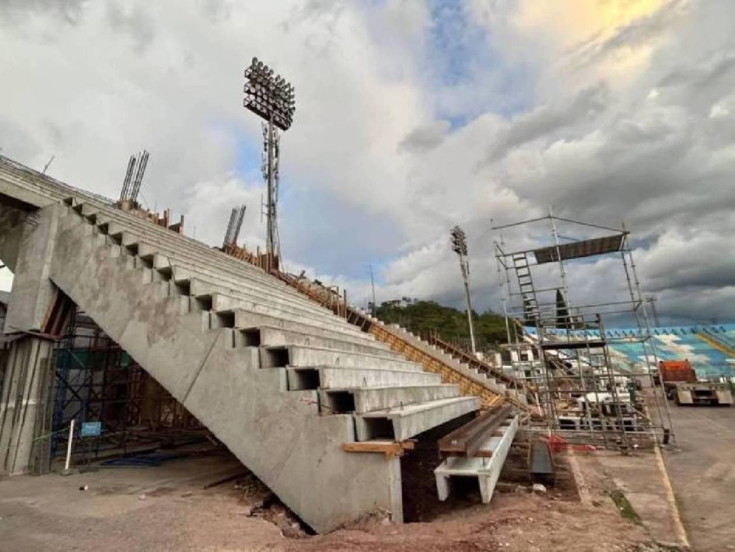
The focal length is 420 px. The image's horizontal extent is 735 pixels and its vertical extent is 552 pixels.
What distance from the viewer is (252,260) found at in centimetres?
2394

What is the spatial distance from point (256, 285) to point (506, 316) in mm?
7219

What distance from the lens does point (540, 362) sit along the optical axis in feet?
39.7

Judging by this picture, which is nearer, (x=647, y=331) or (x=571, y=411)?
(x=647, y=331)

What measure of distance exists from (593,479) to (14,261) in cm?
1270

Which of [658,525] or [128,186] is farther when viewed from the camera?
[128,186]

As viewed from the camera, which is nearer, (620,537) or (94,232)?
(620,537)

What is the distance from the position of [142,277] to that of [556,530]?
7.52m

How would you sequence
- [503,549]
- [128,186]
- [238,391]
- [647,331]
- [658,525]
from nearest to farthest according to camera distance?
[503,549] → [658,525] → [238,391] → [647,331] → [128,186]

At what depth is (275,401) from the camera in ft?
19.0

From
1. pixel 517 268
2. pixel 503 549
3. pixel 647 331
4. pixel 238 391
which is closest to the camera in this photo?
pixel 503 549

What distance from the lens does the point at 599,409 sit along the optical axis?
10438 mm

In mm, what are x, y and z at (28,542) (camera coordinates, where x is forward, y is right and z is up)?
(4480, -3584, -2817)

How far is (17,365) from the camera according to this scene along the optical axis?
8852 mm

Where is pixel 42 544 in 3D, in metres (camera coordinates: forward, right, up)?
(4.43, -3.40, -2.80)

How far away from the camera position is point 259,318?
7.20 m

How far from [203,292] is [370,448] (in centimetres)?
418

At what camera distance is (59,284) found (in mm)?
8977

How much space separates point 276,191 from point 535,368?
18853mm

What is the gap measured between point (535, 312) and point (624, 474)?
516 centimetres

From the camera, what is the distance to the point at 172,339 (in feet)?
23.2

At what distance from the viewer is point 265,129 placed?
26625 mm

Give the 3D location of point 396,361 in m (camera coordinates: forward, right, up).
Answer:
(10.35, 0.70, -2.09)
